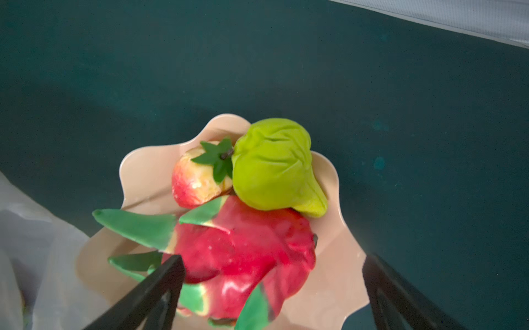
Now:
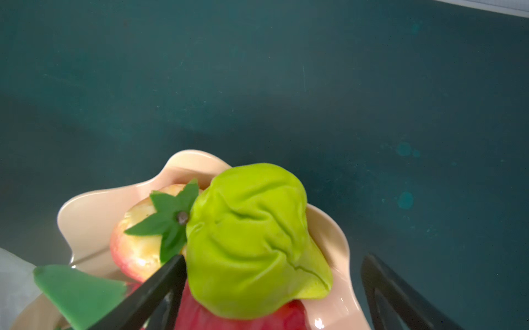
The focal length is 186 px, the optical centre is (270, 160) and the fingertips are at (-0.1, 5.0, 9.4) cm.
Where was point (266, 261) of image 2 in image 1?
[291, 162]
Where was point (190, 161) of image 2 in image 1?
[226, 122]
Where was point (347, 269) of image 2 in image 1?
[337, 196]
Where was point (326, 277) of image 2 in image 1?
[323, 199]
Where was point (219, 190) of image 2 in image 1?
[257, 128]
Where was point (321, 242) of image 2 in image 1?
[320, 180]
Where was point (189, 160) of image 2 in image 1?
[225, 122]
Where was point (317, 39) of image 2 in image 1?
[310, 42]
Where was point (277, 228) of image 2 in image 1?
[296, 146]
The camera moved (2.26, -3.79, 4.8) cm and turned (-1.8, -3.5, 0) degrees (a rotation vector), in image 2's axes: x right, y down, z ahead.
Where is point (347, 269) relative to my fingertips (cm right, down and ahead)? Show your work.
In image 1: (337, 196)
Lens distortion: small
Without the rotation = (337, 196) rotated by (1.8, 3.5, 0) degrees = (350, 191)
Disparity in y = 191 - 269 = -78 px
Pixels from centre = 191 - 160 = 31 px
Depth = (focal length * move down - pixels from centre * move ahead) / disparity = (186 * (-3.79) - 31 * 4.8) / (-78) = (-704.94 - 148.8) / (-78) = -853.74 / (-78) = 10.9 cm
Right of the camera: about 4.5 cm
Down from the camera: about 6.0 cm
Offset = (right, down, depth) - fingertips = (4.5, 6.0, 10.9) - (-0.1, 5.0, 9.4) = (4.6, 1.0, 1.5) cm
Between the fingers? maybe
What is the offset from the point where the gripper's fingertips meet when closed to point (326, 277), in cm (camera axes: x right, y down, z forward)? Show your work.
In image 1: (323, 199)
Lens distortion: small
Without the rotation = (323, 199) rotated by (1.8, 3.5, 0) degrees = (335, 194)
Disparity in y = 194 - 277 = -83 px
Pixels from centre = 194 - 160 = 34 px
Depth = (focal length * move down - pixels from centre * move ahead) / disparity = (186 * (-3.79) - 34 * 4.8) / (-83) = (-704.94 - 163.2) / (-83) = -868.14 / (-83) = 10.5 cm
Right of the camera: about 3.2 cm
Down from the camera: about 6.2 cm
Offset = (right, down, depth) - fingertips = (3.2, 6.2, 10.5) - (-0.1, 5.0, 9.4) = (3.3, 1.2, 1.1) cm
Between the fingers? maybe
